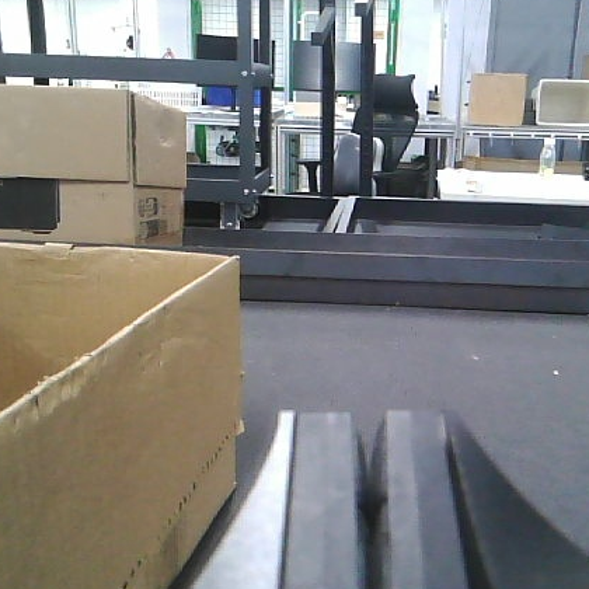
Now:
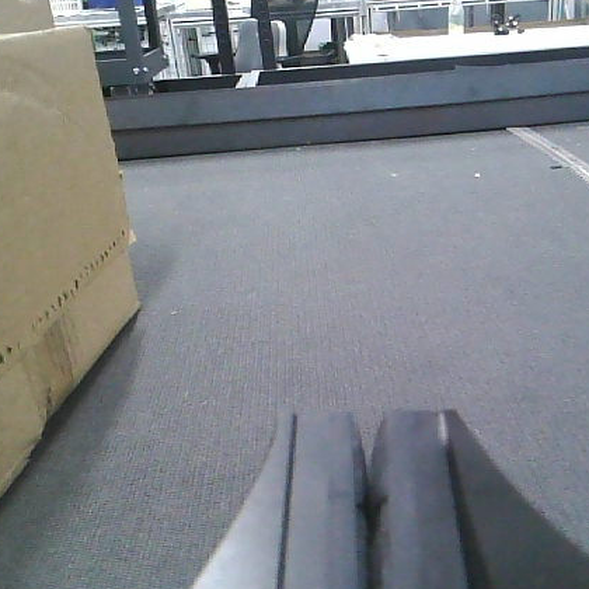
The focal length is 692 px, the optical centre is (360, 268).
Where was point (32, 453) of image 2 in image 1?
out of view
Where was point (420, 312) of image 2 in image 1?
hidden
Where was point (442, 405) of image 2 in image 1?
out of view
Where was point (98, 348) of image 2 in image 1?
[200, 537]
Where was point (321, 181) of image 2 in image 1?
[407, 355]
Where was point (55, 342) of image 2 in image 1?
[170, 543]
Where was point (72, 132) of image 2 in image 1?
[213, 352]
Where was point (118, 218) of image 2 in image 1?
[233, 412]
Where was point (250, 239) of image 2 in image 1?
hidden
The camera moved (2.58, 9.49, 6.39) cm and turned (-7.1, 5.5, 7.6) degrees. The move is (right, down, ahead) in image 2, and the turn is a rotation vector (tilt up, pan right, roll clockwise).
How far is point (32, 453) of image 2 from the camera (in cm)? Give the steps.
Match in image 1: out of view, so can't triangulate
Depth by eye ≈ 36.0 cm
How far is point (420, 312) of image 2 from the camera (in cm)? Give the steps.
Match in image 1: hidden, so can't triangulate
Depth by eye ≈ 47.5 cm
